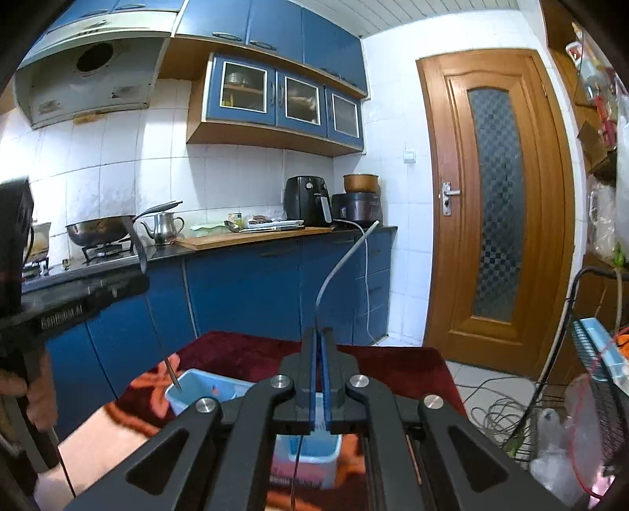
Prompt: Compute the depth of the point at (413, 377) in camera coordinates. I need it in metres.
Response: 0.374 m.

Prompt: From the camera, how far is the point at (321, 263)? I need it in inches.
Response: 43.1 in.

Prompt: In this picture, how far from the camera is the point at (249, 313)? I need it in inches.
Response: 34.4 in.

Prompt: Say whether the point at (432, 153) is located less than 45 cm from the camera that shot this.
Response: No.

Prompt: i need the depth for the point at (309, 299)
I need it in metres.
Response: 1.079 m.

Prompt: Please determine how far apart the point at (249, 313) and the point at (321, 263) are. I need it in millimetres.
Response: 403 mm.

